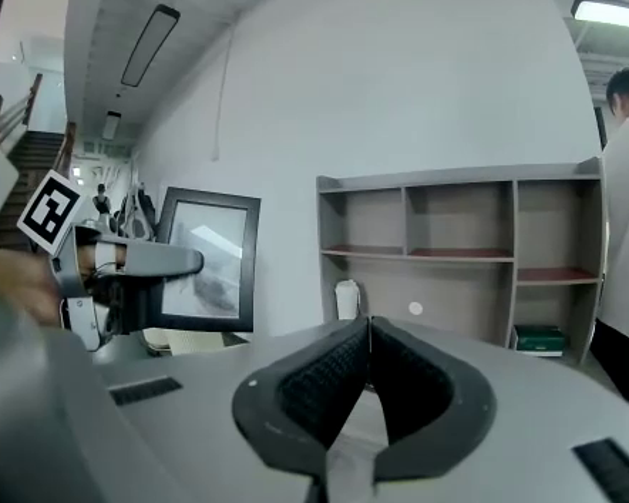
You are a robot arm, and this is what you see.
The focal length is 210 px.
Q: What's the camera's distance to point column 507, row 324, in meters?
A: I'd say 0.447 m.
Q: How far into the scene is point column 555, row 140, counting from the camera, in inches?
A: Somewhere near 12.9 in.
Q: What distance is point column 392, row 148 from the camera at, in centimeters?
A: Close to 67.4 cm.
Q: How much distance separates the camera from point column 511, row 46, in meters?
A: Roughly 0.314 m from the viewpoint.
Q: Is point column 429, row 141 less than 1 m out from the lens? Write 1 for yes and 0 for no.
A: 1
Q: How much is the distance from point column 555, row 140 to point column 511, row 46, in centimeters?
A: Roughly 37.9 cm.
